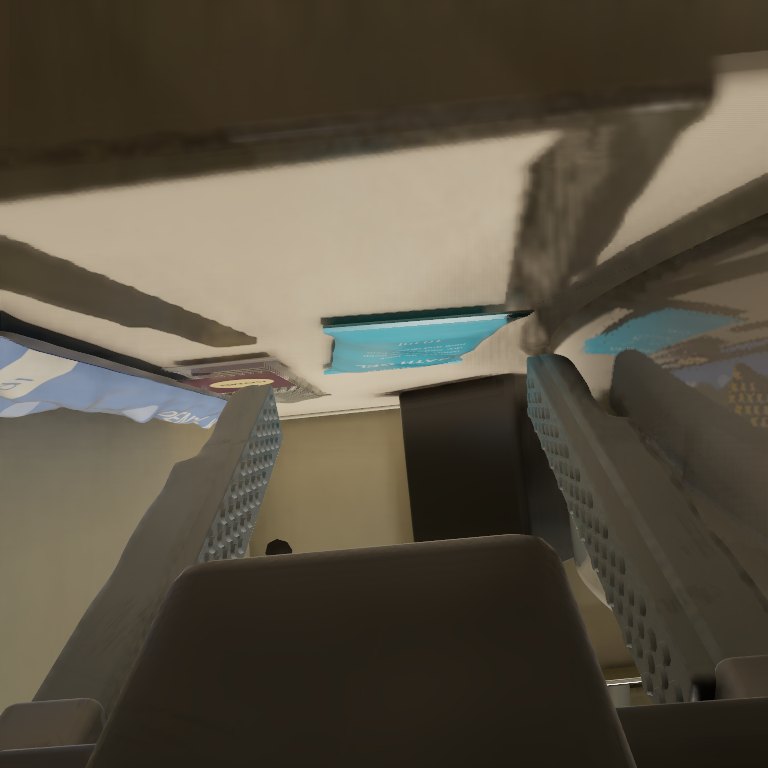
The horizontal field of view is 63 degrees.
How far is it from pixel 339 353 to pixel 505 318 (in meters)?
0.05

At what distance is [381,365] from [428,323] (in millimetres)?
53

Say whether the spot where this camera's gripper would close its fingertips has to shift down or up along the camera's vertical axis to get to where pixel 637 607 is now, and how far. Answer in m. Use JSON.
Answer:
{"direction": "down", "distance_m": 0.027}

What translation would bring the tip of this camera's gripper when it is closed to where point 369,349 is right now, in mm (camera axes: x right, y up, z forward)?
(-9, 14, 8)

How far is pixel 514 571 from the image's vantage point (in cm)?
4.5

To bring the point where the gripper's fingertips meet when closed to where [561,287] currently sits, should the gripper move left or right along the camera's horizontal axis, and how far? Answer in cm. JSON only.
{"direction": "right", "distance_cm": 3.6}

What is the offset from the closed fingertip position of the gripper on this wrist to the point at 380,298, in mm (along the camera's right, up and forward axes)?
(-5, 22, -33)

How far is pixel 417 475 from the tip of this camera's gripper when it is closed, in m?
0.20

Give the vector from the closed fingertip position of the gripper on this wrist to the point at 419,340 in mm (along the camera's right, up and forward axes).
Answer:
(5, 15, -4)

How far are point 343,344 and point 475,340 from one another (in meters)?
0.04

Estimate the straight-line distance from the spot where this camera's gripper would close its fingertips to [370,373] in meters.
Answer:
0.10

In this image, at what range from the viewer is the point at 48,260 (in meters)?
0.09

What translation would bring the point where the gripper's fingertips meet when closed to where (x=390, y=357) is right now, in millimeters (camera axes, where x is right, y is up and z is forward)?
(-3, 12, 25)

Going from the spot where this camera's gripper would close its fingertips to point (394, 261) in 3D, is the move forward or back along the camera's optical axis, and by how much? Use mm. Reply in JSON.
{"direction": "back", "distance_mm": 59}

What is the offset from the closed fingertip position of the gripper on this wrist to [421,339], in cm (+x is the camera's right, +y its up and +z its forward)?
(0.5, 1.6, -0.4)

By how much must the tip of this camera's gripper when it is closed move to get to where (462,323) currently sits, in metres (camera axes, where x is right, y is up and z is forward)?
(0.015, 0.019, -0.009)

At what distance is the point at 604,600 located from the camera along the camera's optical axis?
0.17 meters

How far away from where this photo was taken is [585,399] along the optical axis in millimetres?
137

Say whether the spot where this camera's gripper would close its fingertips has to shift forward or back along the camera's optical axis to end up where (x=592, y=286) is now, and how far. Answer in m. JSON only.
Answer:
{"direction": "back", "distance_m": 0.024}

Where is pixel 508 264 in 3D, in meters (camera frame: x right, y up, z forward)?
(0.024, 0.023, 0.119)
